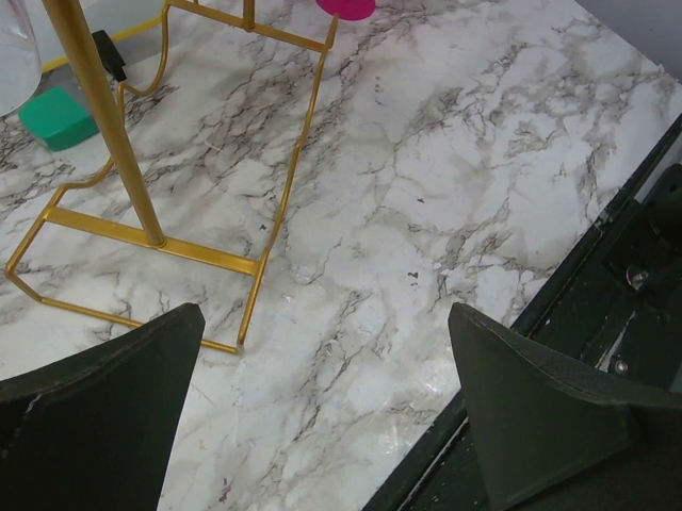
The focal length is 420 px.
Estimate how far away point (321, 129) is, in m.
0.41
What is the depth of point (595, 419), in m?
0.07
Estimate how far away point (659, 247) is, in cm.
43.1
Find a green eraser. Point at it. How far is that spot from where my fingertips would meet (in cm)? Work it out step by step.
Where the fingertips would meet: at (325, 313), depth ~ 14.9 cm
Green eraser: at (53, 116), depth ~ 33.8 cm
Forward = object depth - fingertip depth = 33.8 - 14.9 = 18.9 cm
Right of the fingertips ~ -23.1 cm
Down from the fingertips ~ -13.7 cm
Distance = sqrt(forward**2 + right**2 + down**2) = sqrt(18.9**2 + (-23.1)**2 + (-13.7)**2) = 32.8 cm
